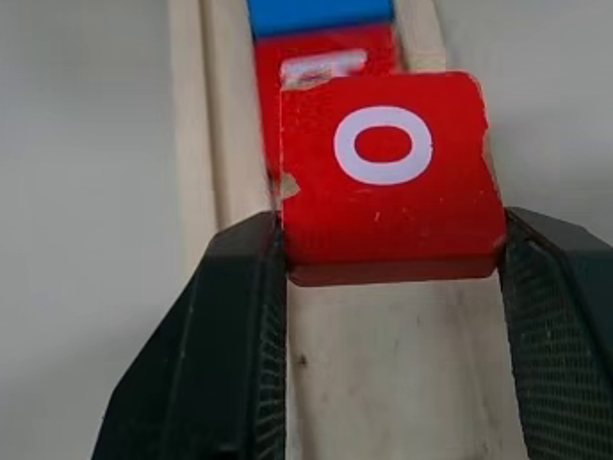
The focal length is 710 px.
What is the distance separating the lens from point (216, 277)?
0.253ft

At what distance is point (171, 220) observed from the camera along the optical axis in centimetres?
14.8

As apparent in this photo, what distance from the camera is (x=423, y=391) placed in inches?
5.11

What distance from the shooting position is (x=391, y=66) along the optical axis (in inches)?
5.72

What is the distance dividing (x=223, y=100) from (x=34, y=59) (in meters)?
0.05

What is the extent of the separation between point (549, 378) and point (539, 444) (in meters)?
0.01

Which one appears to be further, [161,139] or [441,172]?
[161,139]

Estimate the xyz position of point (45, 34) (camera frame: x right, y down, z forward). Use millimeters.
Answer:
(-63, -47, 167)

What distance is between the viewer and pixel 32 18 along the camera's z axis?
0.17 metres

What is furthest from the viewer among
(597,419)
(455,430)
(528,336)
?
(455,430)

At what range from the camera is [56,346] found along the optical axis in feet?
0.47

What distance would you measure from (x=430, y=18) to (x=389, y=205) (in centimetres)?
7.7

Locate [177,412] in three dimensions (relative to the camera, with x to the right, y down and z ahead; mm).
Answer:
(-12, 16, 65)

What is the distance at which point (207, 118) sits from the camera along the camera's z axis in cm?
15.4

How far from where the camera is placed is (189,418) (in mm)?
64

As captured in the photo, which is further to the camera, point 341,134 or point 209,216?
point 209,216

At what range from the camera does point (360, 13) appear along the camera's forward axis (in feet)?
0.49

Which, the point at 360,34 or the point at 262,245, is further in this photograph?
the point at 360,34

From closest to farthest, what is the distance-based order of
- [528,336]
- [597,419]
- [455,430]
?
[597,419]
[528,336]
[455,430]

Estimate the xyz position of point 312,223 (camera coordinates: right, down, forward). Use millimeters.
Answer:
(1, -1, 93)
